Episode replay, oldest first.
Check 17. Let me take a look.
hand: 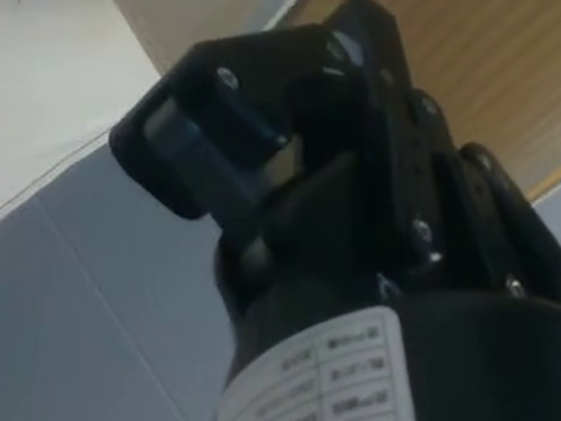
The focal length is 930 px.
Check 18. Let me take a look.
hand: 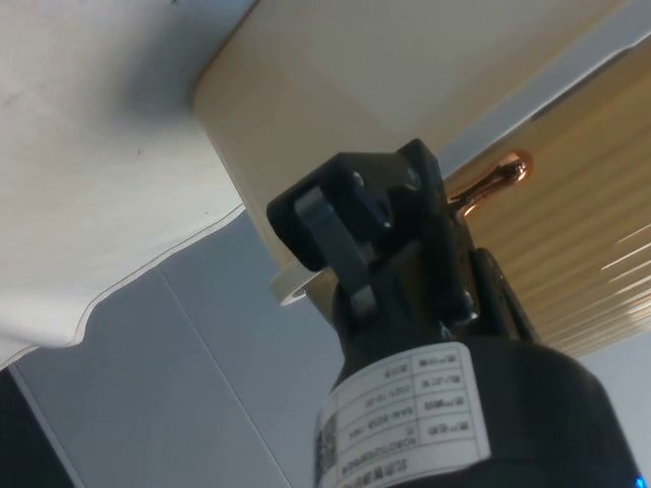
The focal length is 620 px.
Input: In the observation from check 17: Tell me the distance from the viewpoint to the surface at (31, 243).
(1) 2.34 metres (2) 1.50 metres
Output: (2)
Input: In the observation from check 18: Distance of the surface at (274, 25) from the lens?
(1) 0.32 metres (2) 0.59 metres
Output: (1)
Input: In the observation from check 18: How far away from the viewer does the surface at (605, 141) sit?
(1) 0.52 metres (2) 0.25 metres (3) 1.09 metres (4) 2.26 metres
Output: (2)
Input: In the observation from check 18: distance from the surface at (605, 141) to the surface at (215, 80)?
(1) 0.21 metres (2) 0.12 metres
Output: (1)
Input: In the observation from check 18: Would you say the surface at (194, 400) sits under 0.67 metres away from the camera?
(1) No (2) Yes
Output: (1)
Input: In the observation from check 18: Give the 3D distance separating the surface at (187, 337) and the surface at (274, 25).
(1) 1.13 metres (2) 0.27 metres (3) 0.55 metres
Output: (1)
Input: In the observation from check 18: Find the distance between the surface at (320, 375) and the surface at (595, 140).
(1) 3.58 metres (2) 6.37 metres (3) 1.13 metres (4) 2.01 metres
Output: (3)
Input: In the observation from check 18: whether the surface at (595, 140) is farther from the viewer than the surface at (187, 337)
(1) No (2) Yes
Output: (1)
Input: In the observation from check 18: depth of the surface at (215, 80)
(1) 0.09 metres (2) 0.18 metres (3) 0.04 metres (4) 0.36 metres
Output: (4)
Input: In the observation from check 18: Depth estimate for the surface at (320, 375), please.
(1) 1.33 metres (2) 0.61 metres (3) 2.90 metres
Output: (1)
